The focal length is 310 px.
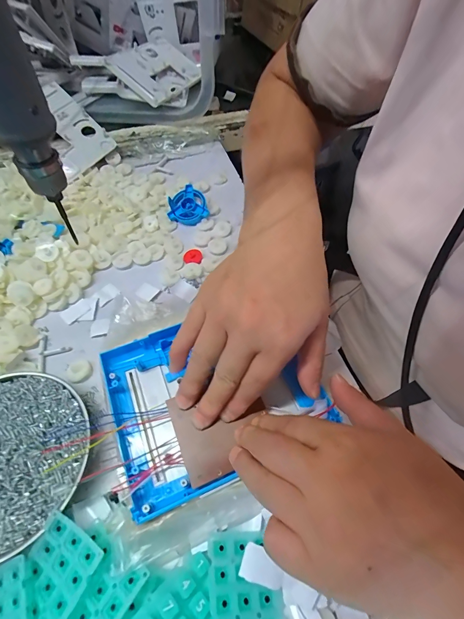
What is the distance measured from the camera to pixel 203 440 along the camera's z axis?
239mm

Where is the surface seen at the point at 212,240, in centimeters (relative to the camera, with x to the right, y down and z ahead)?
(-2.5, -8.8, 39.3)

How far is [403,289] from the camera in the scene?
0.732 ft

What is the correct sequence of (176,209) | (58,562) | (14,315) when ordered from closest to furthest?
1. (58,562)
2. (14,315)
3. (176,209)

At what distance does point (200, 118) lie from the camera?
1.714 feet

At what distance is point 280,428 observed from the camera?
0.199 m

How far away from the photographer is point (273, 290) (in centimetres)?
19.8

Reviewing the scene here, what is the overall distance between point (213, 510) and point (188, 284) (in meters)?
0.227

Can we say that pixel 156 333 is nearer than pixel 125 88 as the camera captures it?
Yes

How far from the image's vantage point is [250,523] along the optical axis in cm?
23.4

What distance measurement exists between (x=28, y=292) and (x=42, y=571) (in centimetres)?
24.7

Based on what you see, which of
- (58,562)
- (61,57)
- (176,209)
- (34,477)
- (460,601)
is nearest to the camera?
(460,601)

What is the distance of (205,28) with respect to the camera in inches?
16.80

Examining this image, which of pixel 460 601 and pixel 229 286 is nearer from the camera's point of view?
pixel 460 601

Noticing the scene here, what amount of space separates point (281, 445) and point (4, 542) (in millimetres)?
205

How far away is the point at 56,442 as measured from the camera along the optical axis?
0.251 m

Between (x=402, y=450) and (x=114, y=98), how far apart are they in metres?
0.684

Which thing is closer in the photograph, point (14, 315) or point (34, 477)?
point (34, 477)

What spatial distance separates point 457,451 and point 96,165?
59.0 centimetres

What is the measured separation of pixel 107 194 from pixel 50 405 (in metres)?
0.303

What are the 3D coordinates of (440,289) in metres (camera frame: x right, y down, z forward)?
(0.136, -0.013, 0.201)

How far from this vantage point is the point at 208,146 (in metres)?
0.515

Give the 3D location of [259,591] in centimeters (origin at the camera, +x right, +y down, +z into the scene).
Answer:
(1.9, 18.9, 20.7)
